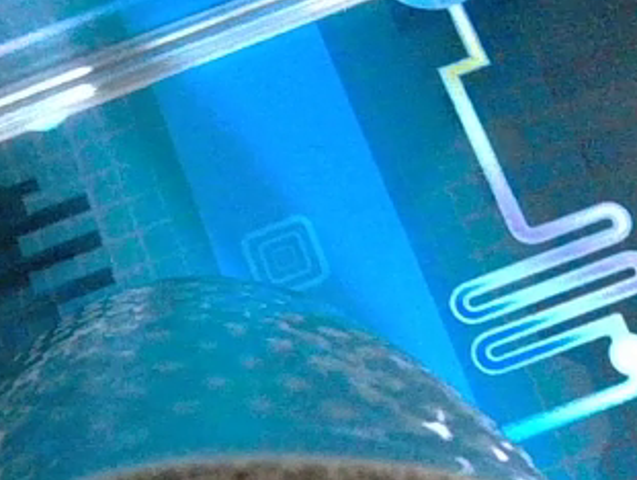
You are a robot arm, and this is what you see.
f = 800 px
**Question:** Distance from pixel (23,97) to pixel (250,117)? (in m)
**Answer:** 0.244

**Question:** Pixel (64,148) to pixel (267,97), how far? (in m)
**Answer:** 0.225

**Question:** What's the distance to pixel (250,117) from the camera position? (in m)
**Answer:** 0.865

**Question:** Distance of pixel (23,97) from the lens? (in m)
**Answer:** 0.842

